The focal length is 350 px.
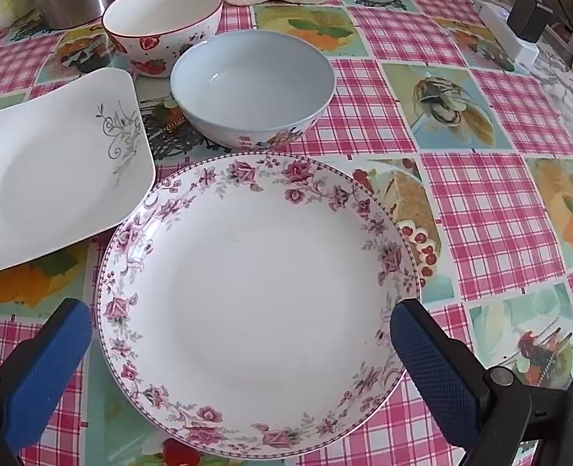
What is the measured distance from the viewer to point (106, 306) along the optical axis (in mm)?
171

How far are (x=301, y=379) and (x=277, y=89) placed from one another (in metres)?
0.203

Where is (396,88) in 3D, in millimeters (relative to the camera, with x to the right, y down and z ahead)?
(109, -135, 305)

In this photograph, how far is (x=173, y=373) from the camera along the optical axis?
0.175 m

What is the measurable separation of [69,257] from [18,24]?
0.444 m

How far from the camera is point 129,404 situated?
168 mm

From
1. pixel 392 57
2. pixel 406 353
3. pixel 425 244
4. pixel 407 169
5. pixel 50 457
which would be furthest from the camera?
pixel 392 57

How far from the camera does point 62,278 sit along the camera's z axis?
0.199m

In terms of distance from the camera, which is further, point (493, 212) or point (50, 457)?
point (493, 212)

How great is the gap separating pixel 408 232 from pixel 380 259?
43 millimetres

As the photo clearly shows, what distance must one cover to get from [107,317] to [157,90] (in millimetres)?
208

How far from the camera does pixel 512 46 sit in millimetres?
359

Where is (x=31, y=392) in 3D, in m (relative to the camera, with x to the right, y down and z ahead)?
(-0.057, 0.039, 0.060)

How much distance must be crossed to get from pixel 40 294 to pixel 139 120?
14.3cm

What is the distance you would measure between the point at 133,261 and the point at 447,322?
20.1 centimetres

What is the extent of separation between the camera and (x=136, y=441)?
0.158 meters

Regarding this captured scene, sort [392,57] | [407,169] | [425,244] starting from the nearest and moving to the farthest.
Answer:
1. [425,244]
2. [407,169]
3. [392,57]

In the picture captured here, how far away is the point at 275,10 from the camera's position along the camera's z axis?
13.86 inches

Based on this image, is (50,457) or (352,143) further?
(352,143)

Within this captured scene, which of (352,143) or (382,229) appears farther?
(352,143)

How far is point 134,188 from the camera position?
0.203 m

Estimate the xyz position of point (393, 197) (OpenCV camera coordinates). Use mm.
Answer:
(79, -24, 248)

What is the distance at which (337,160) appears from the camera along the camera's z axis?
0.259 m
